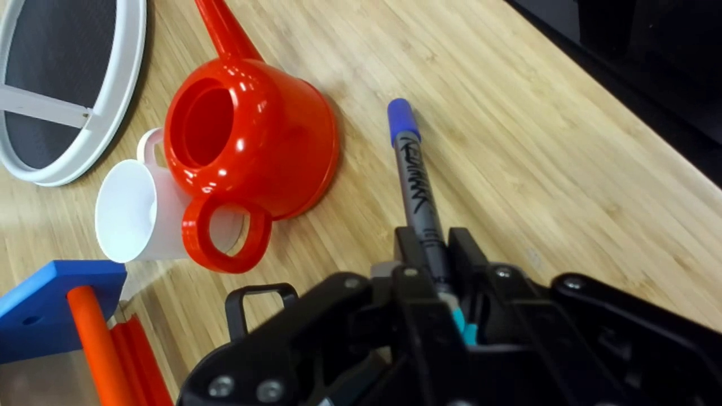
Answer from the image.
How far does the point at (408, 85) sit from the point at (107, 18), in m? It's about 0.363 m.
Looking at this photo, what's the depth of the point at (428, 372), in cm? 7.8 cm or so.
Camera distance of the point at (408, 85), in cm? That's 28.3 cm.
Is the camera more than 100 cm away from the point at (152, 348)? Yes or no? No
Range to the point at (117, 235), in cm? 31.1 cm or so.
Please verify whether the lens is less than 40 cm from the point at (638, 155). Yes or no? Yes
